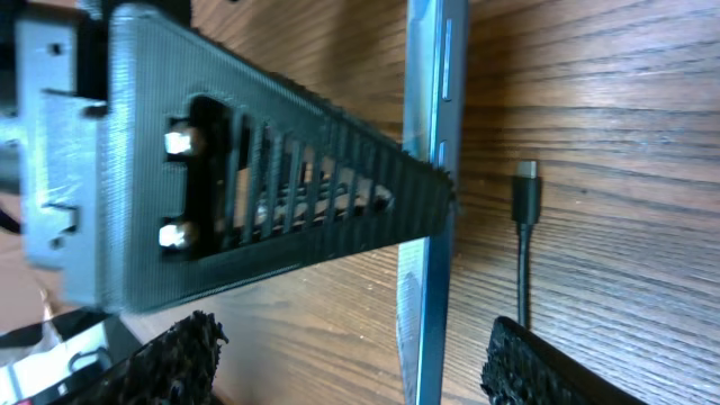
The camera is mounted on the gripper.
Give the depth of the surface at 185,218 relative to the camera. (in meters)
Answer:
about 0.080 m
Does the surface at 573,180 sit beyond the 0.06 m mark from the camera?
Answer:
yep
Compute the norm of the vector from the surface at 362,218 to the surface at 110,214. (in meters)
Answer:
about 0.053 m
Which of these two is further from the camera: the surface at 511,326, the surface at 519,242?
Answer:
the surface at 519,242
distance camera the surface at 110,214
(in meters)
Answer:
about 0.074 m
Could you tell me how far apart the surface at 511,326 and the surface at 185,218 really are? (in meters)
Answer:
about 0.078 m
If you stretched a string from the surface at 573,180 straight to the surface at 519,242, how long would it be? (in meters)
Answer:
about 0.036 m
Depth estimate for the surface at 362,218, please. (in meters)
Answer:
about 0.086 m
